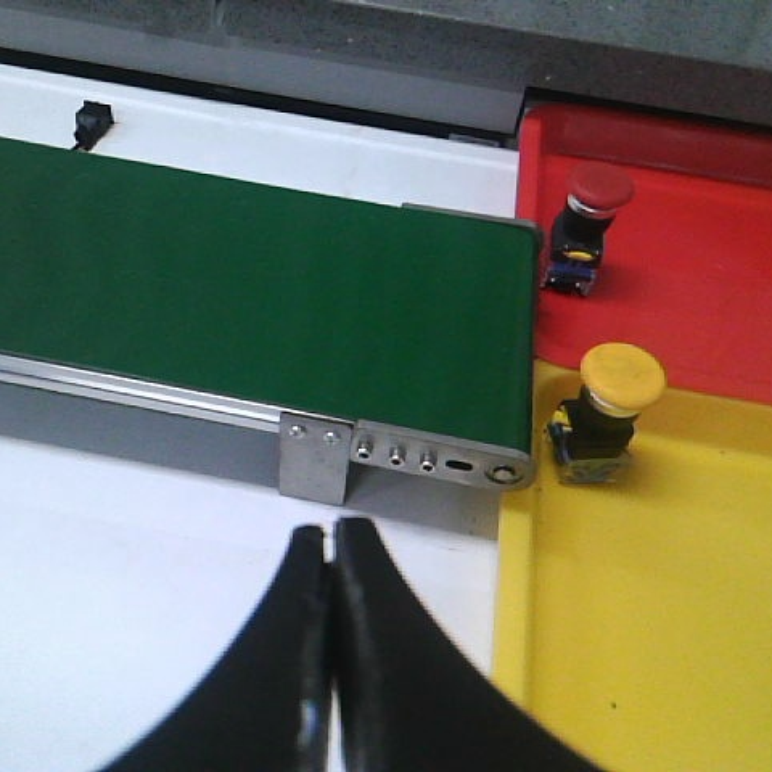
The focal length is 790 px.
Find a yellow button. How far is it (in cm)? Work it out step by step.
Position in the image: (624, 378)
Edge pixels: (605, 344), (642, 408)
Size in the image = sqrt((642 - 605)^2 + (408 - 344)^2) = 74 px
Physical size: about 3.5 cm
Depth = focal length * physical size / size in the image = 790 * 3.5 / 74 = 37.4 cm
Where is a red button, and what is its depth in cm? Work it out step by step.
Position in the image: (599, 185)
Edge pixels: (568, 185), (632, 185)
Size in the image = 632 - 568 = 64 px
Physical size: about 3.6 cm
Depth = focal length * physical size / size in the image = 790 * 3.6 / 64 = 44.4 cm
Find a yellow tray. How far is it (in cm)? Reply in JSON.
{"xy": [671, 634], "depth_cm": 36.2}
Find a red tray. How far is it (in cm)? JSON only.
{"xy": [724, 277], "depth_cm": 51.6}
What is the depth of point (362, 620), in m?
0.085
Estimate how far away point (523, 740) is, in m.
0.063
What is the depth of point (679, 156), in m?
0.574
